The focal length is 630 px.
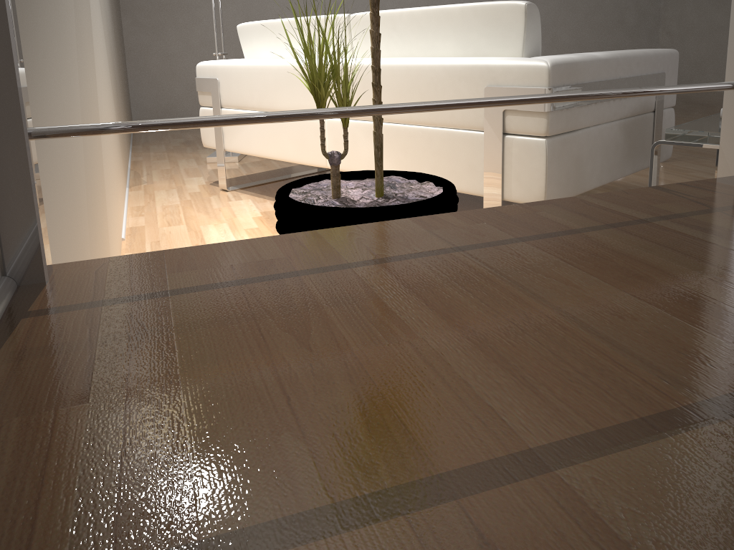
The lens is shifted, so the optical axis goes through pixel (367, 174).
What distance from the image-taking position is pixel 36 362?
0.37 metres

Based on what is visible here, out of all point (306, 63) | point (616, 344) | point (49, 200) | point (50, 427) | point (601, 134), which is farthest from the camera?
point (601, 134)

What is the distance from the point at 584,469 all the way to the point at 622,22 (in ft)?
25.7

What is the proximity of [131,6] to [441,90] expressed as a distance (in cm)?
449

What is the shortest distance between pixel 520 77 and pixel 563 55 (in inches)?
7.3

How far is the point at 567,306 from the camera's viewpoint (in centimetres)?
42

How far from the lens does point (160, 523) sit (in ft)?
0.78

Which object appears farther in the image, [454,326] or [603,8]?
[603,8]

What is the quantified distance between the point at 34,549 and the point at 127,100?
16.2 ft

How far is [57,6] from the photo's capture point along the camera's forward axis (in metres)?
1.02

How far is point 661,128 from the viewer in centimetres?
214

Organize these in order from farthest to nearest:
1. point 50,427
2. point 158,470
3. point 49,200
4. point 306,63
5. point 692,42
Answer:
point 692,42, point 306,63, point 49,200, point 50,427, point 158,470

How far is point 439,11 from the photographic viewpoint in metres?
1.97

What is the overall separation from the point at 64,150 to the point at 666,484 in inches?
34.9

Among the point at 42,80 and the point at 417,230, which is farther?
the point at 42,80

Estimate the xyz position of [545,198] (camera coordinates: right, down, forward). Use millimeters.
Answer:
(474, 62, 1669)

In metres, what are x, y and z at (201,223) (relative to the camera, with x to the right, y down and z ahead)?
(-0.61, 0.18, 2.31)

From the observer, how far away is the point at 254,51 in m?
2.74

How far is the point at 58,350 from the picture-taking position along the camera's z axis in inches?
15.0

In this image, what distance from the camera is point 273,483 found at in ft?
0.85

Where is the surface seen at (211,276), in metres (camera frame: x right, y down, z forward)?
(-0.12, 0.08, 0.50)

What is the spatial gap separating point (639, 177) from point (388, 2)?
4.01 m

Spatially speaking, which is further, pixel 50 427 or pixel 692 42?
pixel 692 42
